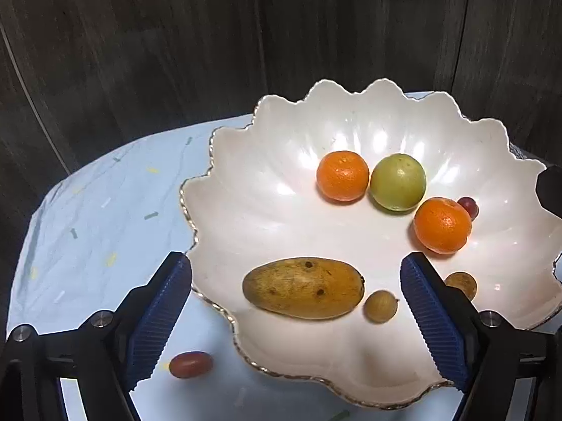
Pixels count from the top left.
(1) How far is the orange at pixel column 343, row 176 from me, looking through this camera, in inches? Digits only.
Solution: 10.0
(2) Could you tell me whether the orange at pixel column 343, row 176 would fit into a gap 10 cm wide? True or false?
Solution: true
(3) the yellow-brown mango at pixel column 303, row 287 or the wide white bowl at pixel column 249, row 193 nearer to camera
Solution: yellow-brown mango
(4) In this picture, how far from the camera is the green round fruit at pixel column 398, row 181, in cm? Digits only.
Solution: 23.8
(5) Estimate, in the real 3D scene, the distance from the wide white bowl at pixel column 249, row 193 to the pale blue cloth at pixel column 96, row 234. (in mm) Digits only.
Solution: 161
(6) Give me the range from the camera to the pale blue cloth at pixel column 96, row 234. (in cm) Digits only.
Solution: 25.8
